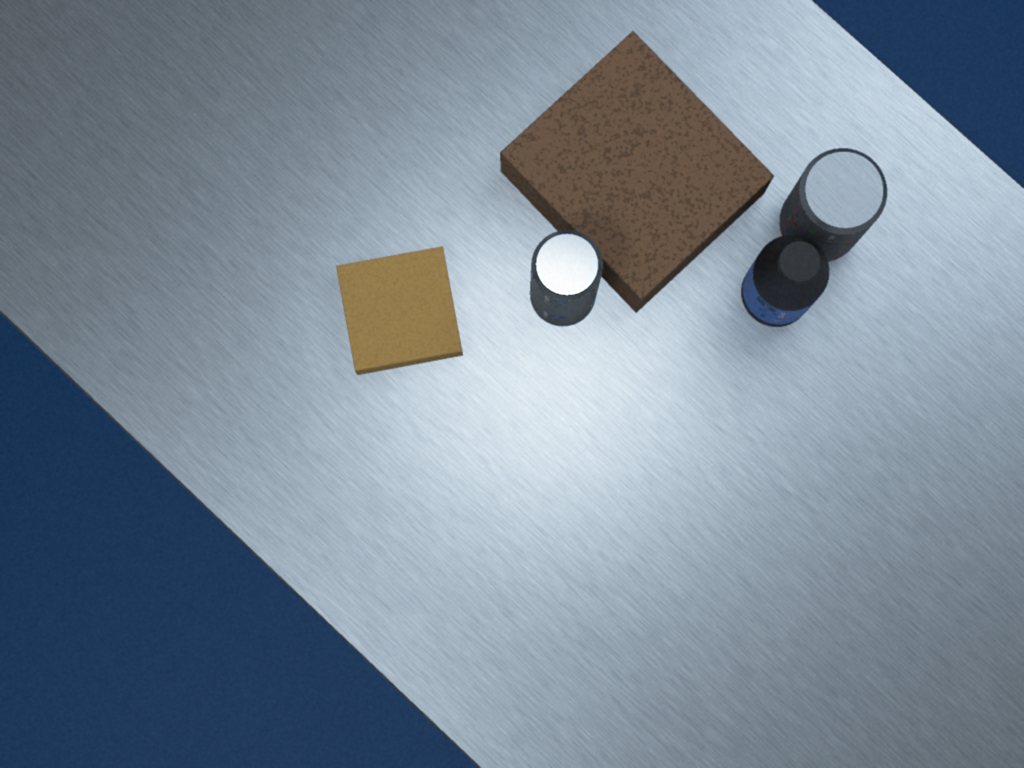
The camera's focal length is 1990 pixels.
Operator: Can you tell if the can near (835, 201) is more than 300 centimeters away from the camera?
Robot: no
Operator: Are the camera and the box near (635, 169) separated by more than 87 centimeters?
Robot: yes
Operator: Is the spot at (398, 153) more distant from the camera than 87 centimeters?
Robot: yes
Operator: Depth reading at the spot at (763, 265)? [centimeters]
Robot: 150
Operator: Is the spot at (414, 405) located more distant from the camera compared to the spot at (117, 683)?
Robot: no
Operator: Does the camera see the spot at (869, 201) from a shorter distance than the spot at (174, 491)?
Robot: yes
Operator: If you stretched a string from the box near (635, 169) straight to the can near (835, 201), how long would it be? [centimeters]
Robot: 16
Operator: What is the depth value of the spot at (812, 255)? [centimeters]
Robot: 147
